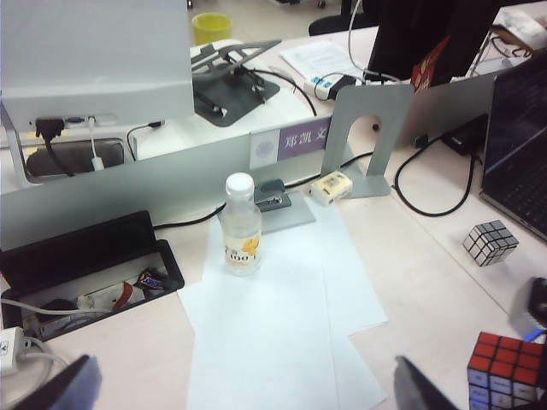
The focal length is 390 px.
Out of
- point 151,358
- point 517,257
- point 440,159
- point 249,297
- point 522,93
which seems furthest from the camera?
point 440,159

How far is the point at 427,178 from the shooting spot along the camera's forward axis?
2.960ft

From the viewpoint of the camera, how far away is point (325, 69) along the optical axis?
1167 millimetres

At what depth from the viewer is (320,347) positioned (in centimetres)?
60.5

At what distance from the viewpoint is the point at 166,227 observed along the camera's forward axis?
2.443ft

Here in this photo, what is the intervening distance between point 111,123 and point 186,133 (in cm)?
18.5

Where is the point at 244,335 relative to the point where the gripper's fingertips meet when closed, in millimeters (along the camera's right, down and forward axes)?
(-47, 165, 515)

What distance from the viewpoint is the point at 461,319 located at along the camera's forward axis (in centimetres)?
66.0

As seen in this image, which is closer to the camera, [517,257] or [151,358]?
[151,358]

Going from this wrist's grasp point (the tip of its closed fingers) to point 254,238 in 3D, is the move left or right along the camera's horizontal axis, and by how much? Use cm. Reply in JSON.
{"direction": "left", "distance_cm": 3.3}

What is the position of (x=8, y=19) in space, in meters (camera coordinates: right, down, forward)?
(-0.397, -0.272, 0.561)

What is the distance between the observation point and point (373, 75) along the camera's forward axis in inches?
40.59

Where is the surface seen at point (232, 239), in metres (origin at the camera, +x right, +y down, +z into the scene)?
(-0.076, 0.053, 0.614)

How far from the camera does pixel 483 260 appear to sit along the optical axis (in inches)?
28.79

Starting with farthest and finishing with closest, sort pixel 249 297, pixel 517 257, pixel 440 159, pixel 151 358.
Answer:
1. pixel 440 159
2. pixel 517 257
3. pixel 249 297
4. pixel 151 358

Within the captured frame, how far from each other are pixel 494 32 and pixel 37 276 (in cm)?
138.6

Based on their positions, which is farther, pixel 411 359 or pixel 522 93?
pixel 522 93

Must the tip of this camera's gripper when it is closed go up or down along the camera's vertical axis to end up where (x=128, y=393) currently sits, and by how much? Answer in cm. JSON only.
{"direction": "down", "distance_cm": 22.3}

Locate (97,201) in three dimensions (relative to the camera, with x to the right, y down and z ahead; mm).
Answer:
(-304, -8, 644)

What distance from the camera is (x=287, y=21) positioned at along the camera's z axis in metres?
3.012

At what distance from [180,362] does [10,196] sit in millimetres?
345

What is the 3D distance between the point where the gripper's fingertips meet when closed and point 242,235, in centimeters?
51.2

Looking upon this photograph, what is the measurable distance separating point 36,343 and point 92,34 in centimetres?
47.7

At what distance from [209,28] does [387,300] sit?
234.7 centimetres

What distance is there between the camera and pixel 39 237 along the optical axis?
0.641 meters

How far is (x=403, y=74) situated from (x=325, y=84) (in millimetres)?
202

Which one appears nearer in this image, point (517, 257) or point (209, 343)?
point (209, 343)
